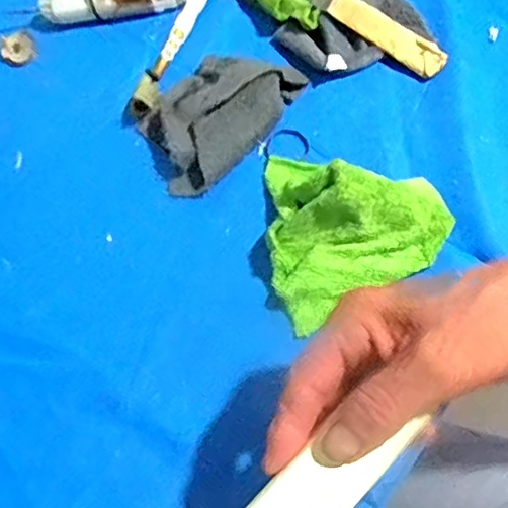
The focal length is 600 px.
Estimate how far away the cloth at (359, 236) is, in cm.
36.8
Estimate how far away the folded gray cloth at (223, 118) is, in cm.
40.5
